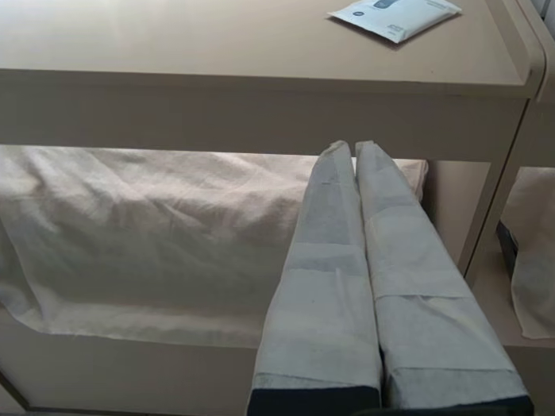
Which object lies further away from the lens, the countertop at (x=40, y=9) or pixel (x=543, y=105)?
the countertop at (x=40, y=9)

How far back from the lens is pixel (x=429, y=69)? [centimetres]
49.4 cm

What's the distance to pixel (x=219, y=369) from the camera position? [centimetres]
96.9 cm

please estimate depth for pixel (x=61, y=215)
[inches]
34.1 in

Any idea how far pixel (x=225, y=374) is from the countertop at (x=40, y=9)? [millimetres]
684 mm

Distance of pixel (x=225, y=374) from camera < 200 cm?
yes

